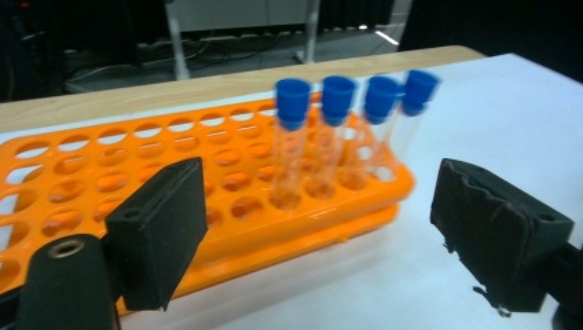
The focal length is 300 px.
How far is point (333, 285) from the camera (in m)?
0.184
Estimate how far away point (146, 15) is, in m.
1.762
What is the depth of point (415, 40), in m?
1.417
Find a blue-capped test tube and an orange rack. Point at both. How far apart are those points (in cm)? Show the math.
Blue-capped test tube: at (292, 88), depth ≈ 12.9 cm
Orange rack: at (73, 169), depth ≈ 18.3 cm
Difference in the image plane ≈ 14.0 cm
Depth difference = 18.3 − 12.9 = 5.4 cm
Straight-line distance = √(difference in the image plane² + depth difference²) = √(14.0² + 5.4²) = 15.0 cm
